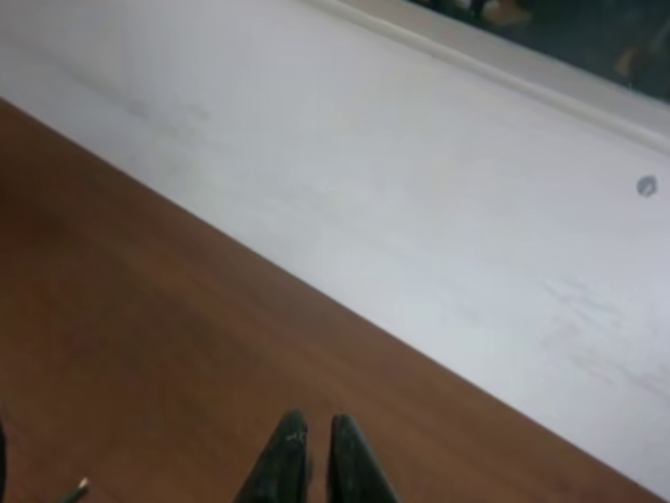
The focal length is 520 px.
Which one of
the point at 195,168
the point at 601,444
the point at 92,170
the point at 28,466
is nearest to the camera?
the point at 28,466

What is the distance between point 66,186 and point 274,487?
0.858 meters

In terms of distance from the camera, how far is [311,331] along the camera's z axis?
701 millimetres

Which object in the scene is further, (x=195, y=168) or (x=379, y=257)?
(x=195, y=168)

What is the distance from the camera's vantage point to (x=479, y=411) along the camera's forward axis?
0.667 m

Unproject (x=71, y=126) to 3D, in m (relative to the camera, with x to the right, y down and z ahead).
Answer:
(-0.452, -0.214, 0.886)

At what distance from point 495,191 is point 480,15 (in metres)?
0.184

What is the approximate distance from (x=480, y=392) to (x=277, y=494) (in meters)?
0.677

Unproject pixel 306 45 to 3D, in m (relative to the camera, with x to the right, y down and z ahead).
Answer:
(-0.033, -0.237, 0.603)

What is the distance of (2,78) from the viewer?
0.927m

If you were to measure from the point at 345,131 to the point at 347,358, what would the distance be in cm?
28.8

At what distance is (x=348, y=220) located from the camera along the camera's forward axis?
0.685 meters

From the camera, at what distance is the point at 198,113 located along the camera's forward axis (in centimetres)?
73.2

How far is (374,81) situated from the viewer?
58.2 cm

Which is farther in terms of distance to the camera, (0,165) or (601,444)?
(0,165)

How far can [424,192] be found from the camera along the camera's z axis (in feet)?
2.008

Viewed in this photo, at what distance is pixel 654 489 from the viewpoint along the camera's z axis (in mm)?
635

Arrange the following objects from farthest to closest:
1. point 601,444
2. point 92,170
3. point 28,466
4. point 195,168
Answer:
point 92,170, point 195,168, point 601,444, point 28,466

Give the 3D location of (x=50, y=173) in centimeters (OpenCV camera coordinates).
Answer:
(-45.3, -12.4, 82.1)

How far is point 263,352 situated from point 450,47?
0.410 m

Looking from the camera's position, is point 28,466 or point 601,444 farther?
point 601,444

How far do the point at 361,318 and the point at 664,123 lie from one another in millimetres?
428

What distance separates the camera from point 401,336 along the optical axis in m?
0.726
